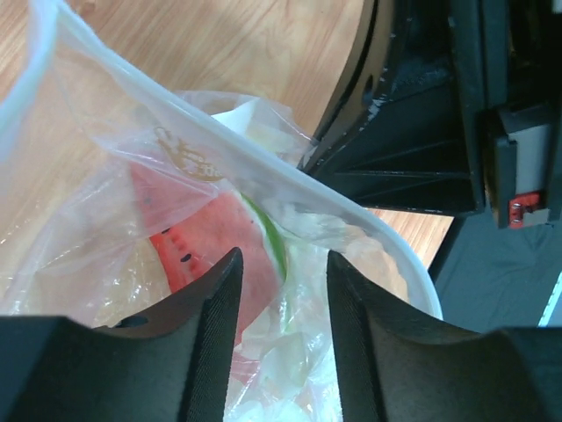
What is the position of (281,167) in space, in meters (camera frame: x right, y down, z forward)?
(-0.002, -0.018, 0.134)

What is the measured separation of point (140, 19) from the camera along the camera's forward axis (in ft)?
0.58

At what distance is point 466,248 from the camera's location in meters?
0.26

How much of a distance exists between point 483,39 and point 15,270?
0.21 m

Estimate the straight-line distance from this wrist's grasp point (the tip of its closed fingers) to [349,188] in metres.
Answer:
0.04

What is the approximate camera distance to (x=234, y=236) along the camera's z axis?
17.3cm

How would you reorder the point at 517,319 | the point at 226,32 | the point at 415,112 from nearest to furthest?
the point at 415,112 → the point at 226,32 → the point at 517,319

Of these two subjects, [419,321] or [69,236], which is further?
[69,236]

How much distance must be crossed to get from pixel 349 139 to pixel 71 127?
14.1cm

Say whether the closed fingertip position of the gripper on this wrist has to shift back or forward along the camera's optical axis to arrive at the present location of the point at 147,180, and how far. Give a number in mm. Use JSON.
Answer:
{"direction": "forward", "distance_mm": 30}

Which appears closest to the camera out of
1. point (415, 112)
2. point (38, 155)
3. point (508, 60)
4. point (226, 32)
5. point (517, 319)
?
point (508, 60)

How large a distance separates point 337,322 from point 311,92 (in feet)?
0.48

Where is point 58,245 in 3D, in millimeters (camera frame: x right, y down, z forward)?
(-114, 16, 169)

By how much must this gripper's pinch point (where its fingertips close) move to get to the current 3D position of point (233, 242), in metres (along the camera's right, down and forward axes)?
(-0.026, -0.006, 0.025)

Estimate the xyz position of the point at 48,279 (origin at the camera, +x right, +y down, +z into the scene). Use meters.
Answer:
(-0.119, 0.033, 0.169)

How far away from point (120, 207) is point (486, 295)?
0.27 metres

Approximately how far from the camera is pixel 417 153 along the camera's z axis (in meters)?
0.11

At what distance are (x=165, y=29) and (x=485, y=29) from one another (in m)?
0.17

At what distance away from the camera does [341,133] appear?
112 millimetres

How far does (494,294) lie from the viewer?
0.27 metres

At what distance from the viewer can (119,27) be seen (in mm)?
173

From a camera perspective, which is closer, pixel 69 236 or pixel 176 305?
pixel 176 305

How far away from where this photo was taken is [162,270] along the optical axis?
0.19m

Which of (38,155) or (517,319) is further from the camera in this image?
(517,319)

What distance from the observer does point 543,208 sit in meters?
0.10

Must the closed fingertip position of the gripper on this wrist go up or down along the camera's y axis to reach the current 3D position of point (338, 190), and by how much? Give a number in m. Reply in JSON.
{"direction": "up", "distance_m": 0.030}
